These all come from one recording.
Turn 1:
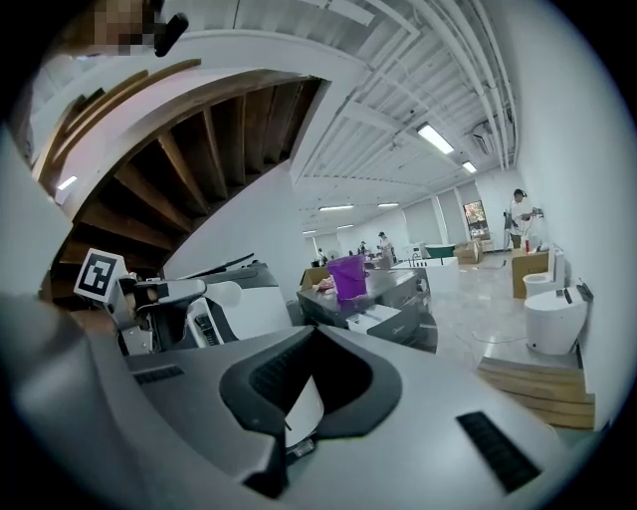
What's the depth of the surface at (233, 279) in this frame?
0.49 m
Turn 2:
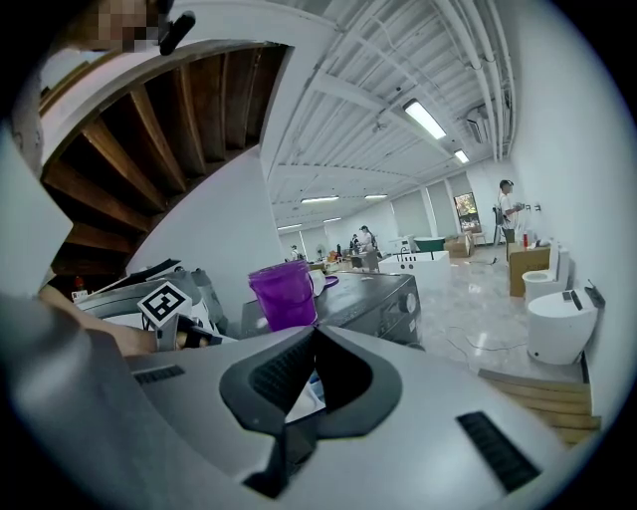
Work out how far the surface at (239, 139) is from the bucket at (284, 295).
1.84 m
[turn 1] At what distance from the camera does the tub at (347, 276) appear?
0.58 m
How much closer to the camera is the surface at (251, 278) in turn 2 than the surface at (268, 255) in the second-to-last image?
1.46 m
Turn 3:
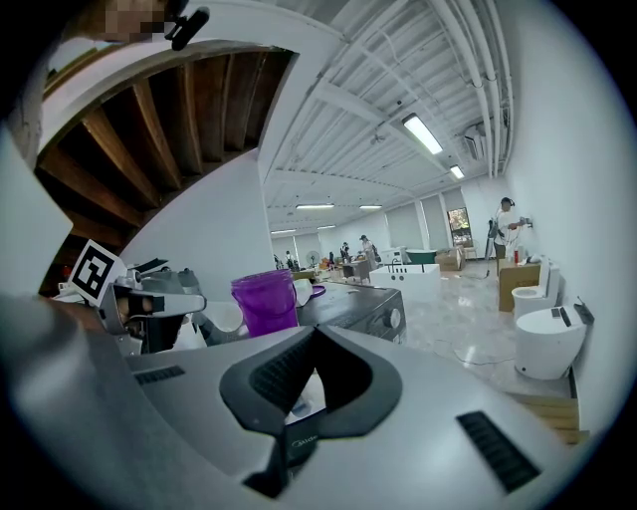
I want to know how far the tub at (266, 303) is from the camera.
0.32 m
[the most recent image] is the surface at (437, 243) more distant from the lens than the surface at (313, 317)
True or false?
true
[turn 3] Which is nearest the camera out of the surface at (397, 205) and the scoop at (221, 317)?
the scoop at (221, 317)
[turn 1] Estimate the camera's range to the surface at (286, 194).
1.99 m
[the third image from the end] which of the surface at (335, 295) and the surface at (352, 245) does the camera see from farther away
the surface at (352, 245)
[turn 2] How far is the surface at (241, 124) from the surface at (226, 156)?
0.44 m
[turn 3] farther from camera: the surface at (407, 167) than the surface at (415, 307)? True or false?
true
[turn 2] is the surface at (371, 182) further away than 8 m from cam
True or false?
false
